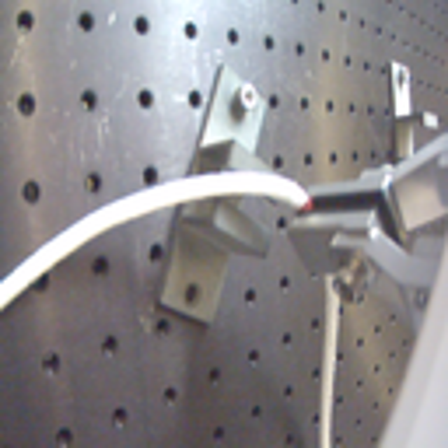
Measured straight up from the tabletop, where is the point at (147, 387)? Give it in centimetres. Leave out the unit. 0.0
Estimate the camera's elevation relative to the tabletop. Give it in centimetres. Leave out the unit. 13.9
